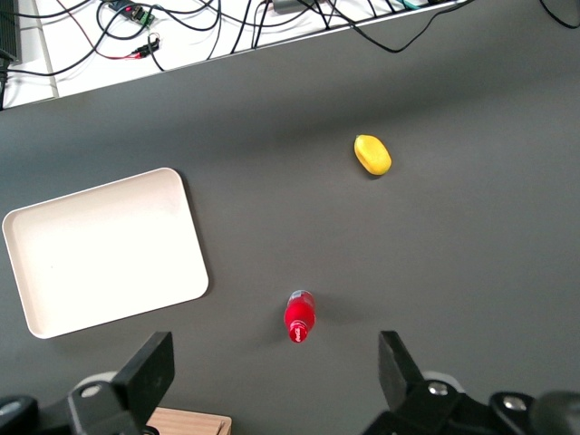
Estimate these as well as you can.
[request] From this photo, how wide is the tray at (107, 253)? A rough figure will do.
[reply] Probably around 36cm.
